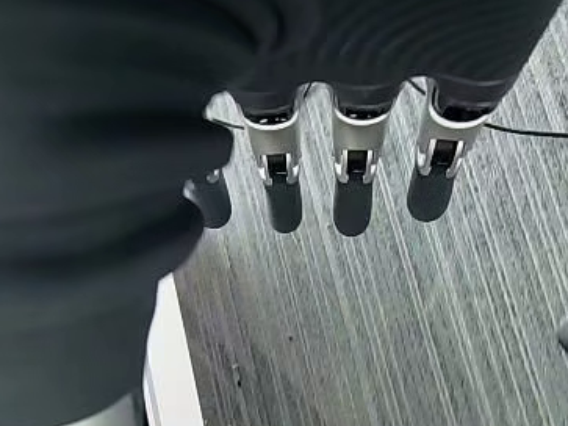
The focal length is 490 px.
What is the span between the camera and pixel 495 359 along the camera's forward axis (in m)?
0.587

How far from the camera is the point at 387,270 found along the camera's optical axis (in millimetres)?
678

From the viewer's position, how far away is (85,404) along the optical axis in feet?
0.224

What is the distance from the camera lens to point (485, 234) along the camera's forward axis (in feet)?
2.034

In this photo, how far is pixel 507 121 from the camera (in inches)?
24.86

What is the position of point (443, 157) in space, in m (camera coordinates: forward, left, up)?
(0.155, -0.049, 0.017)

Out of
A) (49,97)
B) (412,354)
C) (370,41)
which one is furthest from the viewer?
(412,354)

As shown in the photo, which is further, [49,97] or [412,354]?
[412,354]

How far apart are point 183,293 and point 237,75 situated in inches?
32.87

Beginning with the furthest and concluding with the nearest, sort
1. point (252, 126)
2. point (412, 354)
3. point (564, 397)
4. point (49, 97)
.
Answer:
point (412, 354), point (564, 397), point (252, 126), point (49, 97)

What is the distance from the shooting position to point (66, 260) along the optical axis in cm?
5.9

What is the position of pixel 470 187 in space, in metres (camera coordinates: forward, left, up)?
(0.639, -0.239, 0.031)

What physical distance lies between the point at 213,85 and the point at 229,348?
0.778 m

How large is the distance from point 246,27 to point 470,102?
70mm

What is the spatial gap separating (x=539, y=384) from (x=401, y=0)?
2.002ft

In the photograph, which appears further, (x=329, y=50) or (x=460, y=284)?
(x=460, y=284)

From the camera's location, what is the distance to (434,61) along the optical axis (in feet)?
0.297

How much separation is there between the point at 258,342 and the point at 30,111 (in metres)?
0.755

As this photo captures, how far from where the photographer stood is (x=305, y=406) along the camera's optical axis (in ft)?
2.339

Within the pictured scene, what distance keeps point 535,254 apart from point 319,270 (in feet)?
0.959

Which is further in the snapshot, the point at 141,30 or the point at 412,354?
the point at 412,354

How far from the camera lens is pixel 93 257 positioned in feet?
0.200

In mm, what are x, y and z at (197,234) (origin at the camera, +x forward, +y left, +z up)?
(78, 13, -4)
